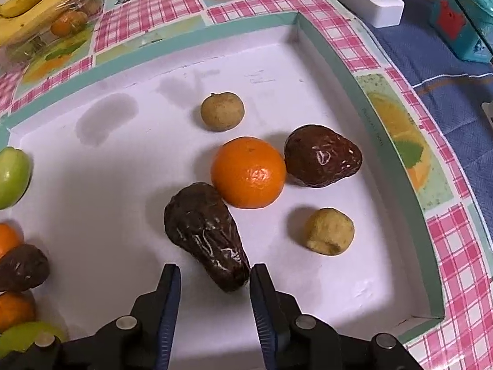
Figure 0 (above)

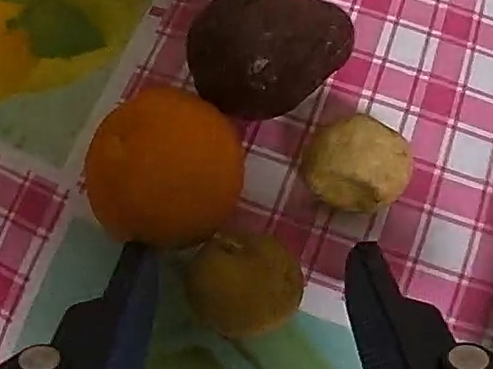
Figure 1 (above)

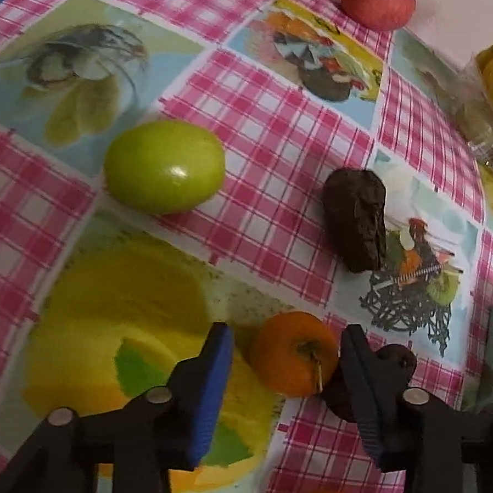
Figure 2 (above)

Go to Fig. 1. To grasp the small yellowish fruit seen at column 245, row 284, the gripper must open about 2.6 cm.
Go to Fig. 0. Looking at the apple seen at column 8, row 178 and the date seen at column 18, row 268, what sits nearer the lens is the date.
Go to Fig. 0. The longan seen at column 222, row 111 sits 15.5 cm from the camera.
